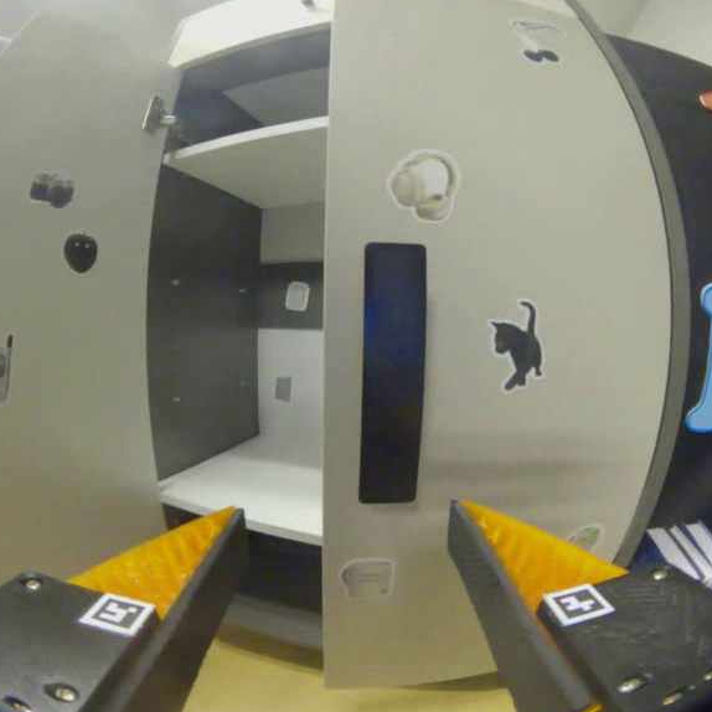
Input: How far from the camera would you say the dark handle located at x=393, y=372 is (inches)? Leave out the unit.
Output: 9.1
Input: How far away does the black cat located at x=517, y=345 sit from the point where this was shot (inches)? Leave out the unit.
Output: 9.0
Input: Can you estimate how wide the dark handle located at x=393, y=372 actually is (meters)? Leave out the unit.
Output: 0.037
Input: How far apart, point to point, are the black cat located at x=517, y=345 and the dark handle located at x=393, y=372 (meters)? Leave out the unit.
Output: 0.081
